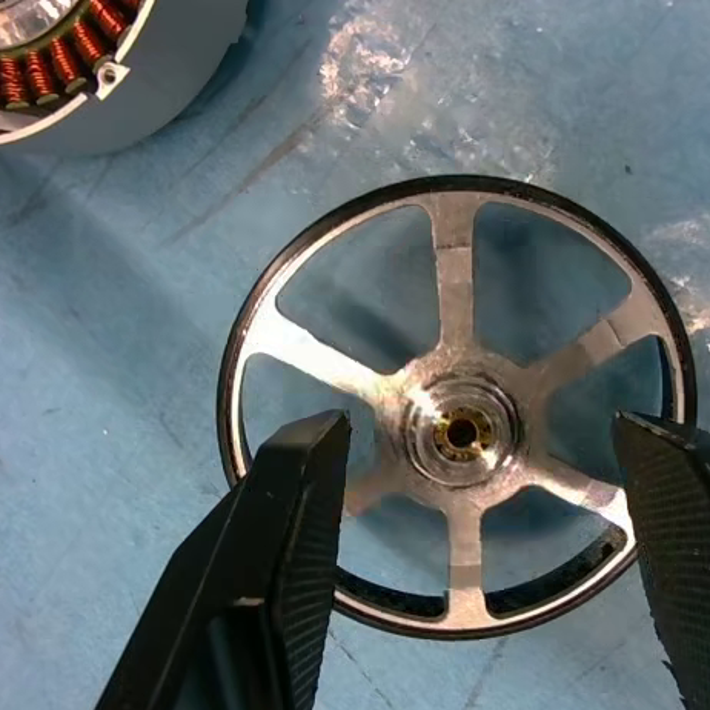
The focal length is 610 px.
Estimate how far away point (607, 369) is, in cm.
11.8
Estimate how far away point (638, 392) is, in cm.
11.9
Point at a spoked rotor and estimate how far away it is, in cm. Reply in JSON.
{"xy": [463, 431], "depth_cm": 11.1}
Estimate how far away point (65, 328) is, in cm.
14.8
